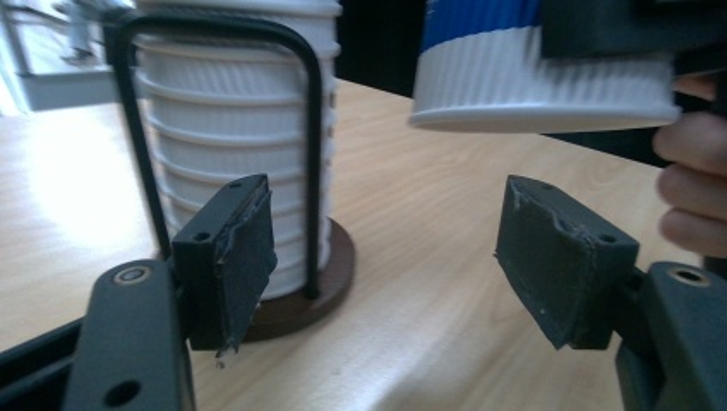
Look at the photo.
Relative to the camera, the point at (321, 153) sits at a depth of 143mm.
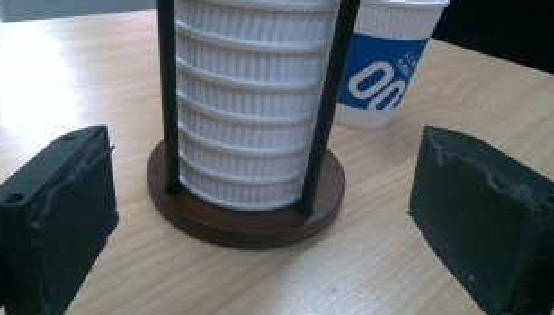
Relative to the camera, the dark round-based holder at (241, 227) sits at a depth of 174mm.
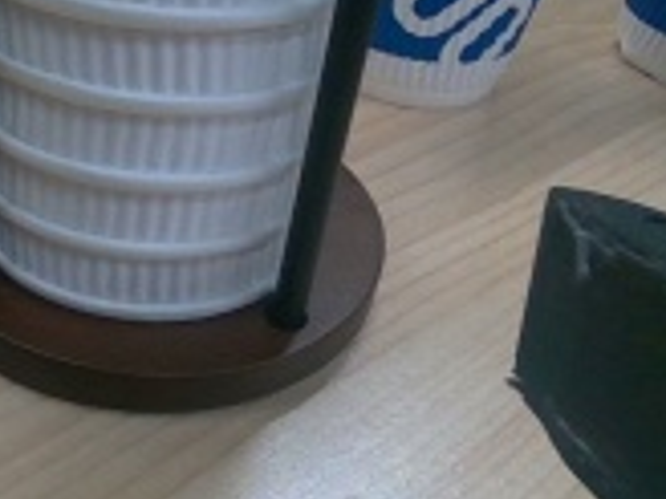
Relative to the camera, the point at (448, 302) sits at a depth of 210mm.
